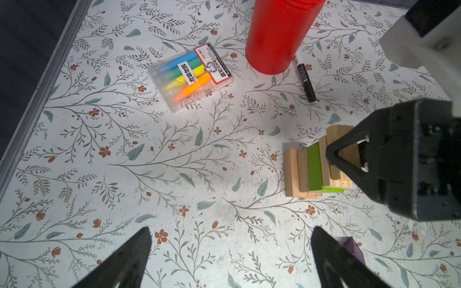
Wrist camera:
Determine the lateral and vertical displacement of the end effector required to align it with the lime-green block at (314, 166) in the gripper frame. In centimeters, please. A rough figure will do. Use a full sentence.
The sideways and vertical offset from the gripper's axis to the lime-green block at (314, 166) is 12 centimeters right and 4 centimeters down.

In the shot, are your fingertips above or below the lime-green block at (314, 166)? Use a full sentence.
In the shot, the fingertips are below the lime-green block at (314, 166).

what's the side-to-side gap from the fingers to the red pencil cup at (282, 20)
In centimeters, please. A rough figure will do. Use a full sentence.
Relative to the jaws, the side-to-side position of the red pencil cup at (282, 20) is 8 centimeters right.

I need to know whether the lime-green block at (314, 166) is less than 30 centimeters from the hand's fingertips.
Yep

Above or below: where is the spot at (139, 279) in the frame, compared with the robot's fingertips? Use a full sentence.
In the frame, the spot at (139, 279) is below the robot's fingertips.

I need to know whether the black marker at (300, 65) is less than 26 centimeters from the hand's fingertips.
Nope

